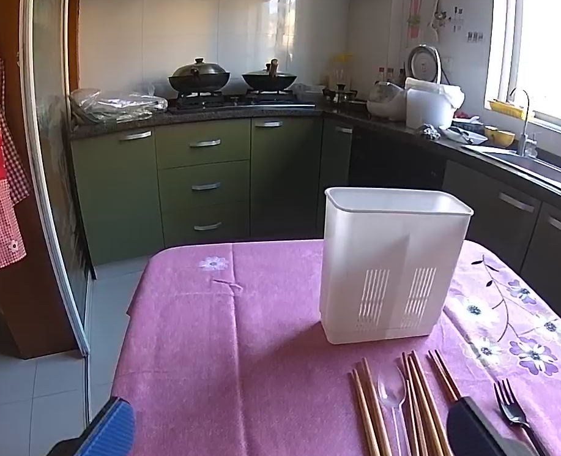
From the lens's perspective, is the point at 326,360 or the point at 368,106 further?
the point at 368,106

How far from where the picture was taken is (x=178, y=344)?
0.386 metres

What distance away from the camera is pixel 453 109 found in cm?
142.8

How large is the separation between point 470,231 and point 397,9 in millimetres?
1558

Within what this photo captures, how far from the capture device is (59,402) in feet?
3.527

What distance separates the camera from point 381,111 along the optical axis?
5.474ft

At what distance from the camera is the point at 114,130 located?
1.579m

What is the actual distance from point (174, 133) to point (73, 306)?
0.908 m

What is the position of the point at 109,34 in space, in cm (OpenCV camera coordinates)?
(-96.4, -115.9, 181.0)

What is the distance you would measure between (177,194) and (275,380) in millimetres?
1605

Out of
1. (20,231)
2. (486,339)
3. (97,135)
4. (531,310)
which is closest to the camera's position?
(486,339)

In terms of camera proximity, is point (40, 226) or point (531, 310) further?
point (40, 226)

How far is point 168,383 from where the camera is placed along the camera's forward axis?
1.090 feet

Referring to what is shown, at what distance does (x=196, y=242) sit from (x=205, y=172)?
38.5 centimetres

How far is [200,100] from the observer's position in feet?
6.385

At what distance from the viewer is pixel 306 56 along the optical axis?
2334 mm

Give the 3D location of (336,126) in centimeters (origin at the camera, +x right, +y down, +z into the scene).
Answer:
(27.6, -51.7, 183.7)

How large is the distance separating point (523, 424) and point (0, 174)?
1318 millimetres

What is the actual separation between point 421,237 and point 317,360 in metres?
0.163

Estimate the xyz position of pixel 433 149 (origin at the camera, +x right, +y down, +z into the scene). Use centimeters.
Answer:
(53.8, -29.9, 125.2)

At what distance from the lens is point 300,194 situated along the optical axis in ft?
6.877

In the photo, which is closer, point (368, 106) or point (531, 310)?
point (531, 310)

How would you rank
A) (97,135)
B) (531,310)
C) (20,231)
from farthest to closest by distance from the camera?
(97,135) → (20,231) → (531,310)
